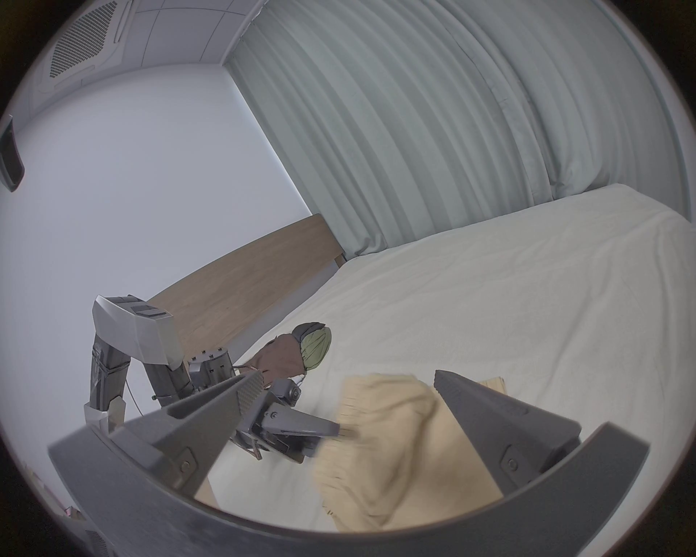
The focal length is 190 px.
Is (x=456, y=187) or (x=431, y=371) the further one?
(x=456, y=187)

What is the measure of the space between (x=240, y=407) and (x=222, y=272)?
1055 mm

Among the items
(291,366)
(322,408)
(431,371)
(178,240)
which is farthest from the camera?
(178,240)

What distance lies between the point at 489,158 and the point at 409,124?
475mm

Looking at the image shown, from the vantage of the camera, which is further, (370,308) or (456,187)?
(456,187)

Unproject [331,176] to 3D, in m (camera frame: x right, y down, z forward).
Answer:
(-0.112, -0.741, 1.263)

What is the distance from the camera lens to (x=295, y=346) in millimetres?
597

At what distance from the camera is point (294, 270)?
1238mm

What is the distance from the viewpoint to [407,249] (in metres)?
1.110

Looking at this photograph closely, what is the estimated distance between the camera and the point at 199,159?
0.919m

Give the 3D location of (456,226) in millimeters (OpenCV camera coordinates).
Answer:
(671, -323, 1027)

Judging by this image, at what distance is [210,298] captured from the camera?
2.743 ft

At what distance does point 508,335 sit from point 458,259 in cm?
44.5

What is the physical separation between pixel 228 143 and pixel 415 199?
1.427m

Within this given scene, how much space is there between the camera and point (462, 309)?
427mm

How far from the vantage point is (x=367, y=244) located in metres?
1.436

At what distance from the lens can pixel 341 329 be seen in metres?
0.651

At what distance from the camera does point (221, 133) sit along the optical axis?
1040 mm

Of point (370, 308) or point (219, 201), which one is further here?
point (219, 201)

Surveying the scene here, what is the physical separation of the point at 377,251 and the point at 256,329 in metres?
0.997

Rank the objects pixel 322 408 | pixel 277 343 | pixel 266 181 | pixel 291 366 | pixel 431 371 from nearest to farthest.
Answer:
pixel 431 371 < pixel 322 408 < pixel 291 366 < pixel 277 343 < pixel 266 181

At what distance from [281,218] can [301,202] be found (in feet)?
0.891

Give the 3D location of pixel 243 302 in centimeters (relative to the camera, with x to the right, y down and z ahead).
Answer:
(-57.1, 12.8, 95.3)
